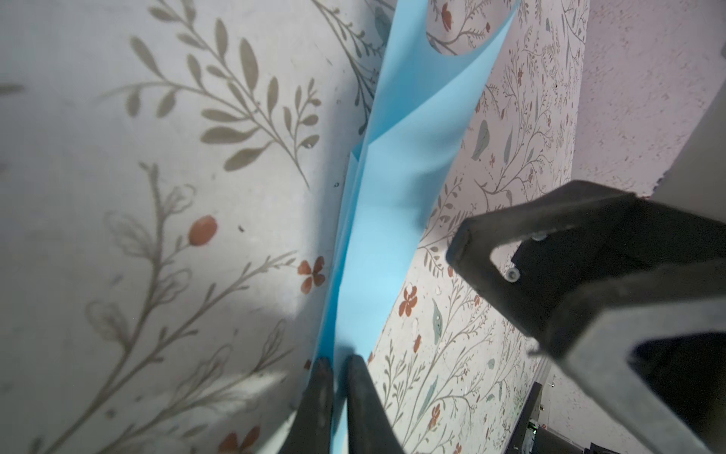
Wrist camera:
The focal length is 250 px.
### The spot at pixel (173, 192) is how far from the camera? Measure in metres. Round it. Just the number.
0.06

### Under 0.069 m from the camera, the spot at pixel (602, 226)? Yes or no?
no

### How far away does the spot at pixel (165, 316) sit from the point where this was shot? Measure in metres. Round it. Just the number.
0.06

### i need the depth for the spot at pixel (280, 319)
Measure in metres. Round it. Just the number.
0.08

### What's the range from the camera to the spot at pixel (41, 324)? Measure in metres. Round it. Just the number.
0.05

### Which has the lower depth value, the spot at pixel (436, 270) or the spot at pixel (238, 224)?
spot at pixel (238, 224)

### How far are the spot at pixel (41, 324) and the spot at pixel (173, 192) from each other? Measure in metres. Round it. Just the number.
0.03

